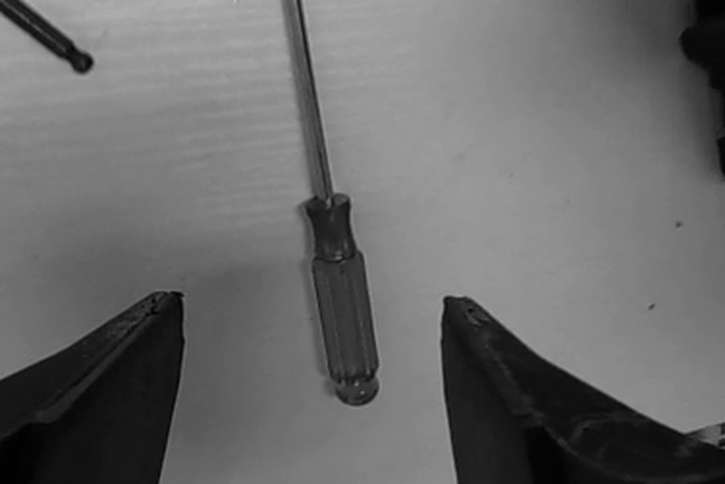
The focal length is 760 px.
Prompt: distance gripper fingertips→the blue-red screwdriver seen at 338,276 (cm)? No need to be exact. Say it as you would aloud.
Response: Ten centimetres

